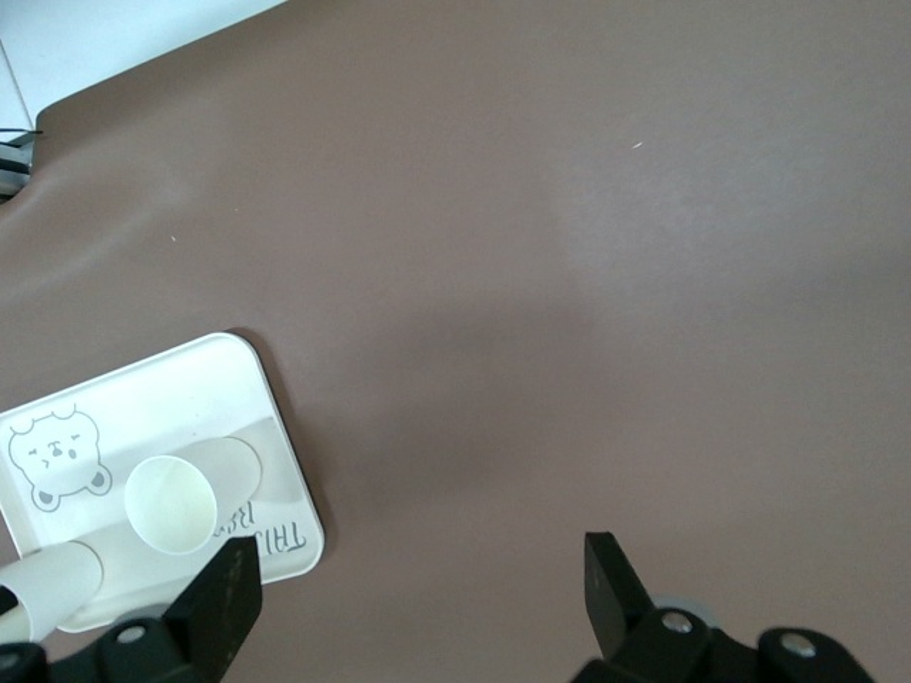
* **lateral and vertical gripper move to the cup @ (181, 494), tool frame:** left 21 centimetres, then down 9 centimetres
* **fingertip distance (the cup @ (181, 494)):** 35 centimetres
